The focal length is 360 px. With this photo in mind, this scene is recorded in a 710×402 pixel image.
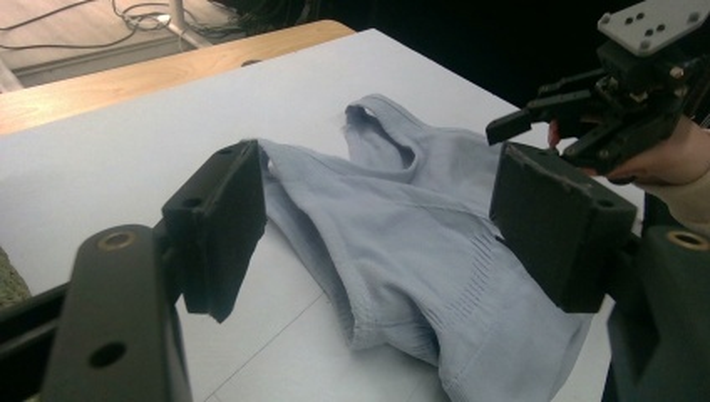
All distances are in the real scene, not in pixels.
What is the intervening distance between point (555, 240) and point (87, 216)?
0.321 metres

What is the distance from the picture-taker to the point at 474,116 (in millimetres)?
514

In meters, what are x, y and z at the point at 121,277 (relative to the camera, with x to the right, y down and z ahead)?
(-0.040, 0.013, 0.062)

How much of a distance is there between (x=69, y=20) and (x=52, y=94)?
1.782m

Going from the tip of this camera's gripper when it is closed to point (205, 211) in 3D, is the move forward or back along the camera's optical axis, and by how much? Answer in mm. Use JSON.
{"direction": "back", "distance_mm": 32}

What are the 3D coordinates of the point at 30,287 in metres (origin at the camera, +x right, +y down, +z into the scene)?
(-0.212, 0.057, 0.236)

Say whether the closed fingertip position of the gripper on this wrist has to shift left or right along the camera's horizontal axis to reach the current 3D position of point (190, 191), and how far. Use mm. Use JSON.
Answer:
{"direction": "left", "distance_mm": 42}

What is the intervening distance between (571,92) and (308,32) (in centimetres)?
47.1

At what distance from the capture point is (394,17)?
4.513 feet

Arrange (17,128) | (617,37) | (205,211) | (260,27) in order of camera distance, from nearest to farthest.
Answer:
(205,211) → (617,37) → (17,128) → (260,27)

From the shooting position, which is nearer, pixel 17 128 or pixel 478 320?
pixel 478 320

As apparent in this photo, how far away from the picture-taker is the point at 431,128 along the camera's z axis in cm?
44.4

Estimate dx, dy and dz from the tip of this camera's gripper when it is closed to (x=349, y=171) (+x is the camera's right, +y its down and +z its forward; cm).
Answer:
(-1.0, -2.3, 24.2)

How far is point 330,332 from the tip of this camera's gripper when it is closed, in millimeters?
182

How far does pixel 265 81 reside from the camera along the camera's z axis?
1.529 feet

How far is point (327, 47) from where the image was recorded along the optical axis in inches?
22.32

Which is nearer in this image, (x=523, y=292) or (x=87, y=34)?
(x=523, y=292)

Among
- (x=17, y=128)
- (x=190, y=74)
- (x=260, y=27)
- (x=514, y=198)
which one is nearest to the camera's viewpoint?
(x=514, y=198)

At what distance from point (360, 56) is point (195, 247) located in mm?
547

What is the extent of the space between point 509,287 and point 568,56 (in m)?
0.940

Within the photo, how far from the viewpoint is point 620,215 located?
7.4cm

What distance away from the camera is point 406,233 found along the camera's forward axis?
0.326 meters

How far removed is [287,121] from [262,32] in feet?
5.753

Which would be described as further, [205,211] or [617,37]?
[617,37]

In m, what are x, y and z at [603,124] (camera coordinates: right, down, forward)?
(0.194, -0.060, 0.282)

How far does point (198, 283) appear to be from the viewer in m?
0.081

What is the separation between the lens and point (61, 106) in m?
0.383
